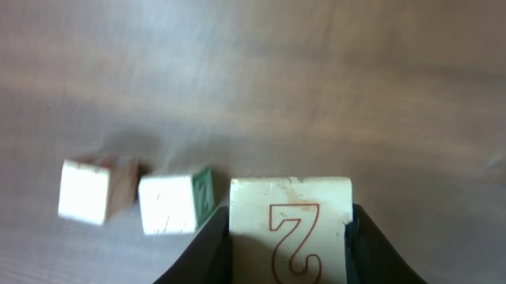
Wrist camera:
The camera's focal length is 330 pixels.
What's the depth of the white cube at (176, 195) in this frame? About 0.174 m.
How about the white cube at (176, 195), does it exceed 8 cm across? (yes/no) No.
